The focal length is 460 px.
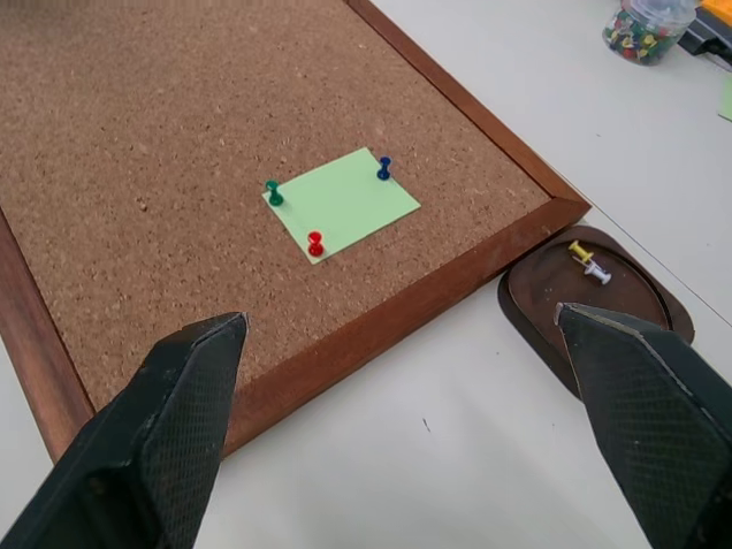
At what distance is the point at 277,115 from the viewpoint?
0.27 metres

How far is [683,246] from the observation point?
0.29m

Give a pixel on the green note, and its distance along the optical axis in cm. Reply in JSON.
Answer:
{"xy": [343, 204], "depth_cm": 24.3}

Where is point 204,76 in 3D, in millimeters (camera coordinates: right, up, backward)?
(-98, 121, -273)

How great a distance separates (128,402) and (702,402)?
0.266 ft

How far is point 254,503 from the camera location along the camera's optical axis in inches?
6.81

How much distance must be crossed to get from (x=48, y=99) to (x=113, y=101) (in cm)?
3.2

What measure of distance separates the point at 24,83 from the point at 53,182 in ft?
0.25

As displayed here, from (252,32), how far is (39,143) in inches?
6.00

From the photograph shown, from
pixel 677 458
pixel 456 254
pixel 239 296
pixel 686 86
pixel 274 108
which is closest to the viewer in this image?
pixel 677 458

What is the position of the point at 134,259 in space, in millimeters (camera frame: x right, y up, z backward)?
(-106, 7, -204)

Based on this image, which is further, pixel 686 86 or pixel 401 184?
pixel 686 86

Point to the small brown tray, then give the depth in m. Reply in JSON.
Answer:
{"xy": [538, 286], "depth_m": 0.241}

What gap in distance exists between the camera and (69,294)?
190 millimetres

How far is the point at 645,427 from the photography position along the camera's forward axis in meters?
0.07

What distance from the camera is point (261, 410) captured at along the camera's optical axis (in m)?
0.18

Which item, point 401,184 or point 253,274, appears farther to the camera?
point 401,184

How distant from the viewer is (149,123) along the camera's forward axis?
0.807 ft

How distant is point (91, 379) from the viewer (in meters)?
0.17
